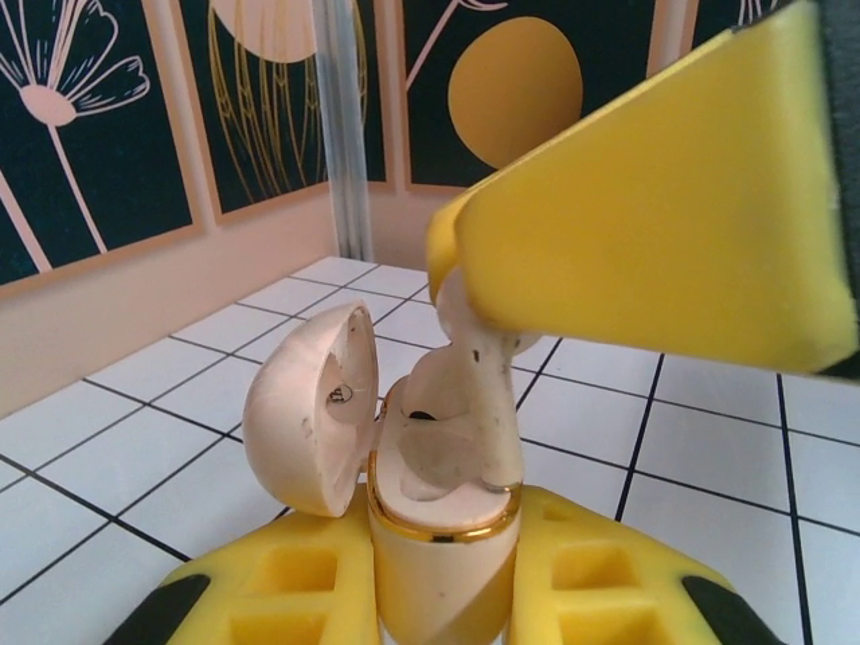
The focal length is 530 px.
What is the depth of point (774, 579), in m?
0.298
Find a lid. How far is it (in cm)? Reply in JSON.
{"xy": [309, 429], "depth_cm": 6.5}
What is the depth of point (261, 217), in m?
0.694
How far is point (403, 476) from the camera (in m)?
0.074
